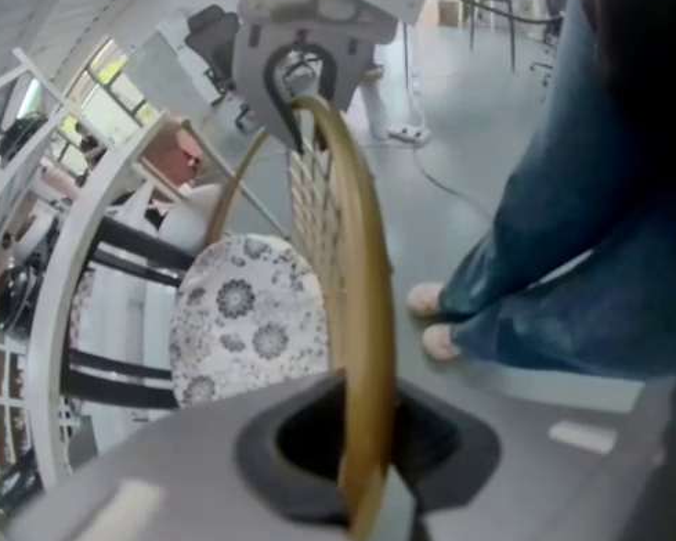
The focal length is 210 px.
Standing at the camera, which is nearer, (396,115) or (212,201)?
(212,201)

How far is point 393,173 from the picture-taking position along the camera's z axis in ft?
3.082

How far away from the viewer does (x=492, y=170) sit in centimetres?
75.5

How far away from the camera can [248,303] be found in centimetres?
41.5

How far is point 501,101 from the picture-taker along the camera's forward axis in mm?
863

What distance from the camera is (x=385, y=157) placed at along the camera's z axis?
98.7 centimetres

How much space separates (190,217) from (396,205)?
834 mm

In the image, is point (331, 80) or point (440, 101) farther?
point (440, 101)

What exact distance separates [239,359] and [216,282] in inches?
6.93

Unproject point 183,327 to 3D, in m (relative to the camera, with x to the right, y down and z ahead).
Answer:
(-0.373, 0.136, 0.436)

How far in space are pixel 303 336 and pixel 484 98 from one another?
1.673 m

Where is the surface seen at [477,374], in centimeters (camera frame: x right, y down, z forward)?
(50.7, 38.9, 62.2)

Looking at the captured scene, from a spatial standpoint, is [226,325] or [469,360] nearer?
[226,325]

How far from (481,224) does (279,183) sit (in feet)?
3.588

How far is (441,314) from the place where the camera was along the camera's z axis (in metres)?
0.745

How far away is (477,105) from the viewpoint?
0.906m

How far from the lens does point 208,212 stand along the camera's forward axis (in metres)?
0.636
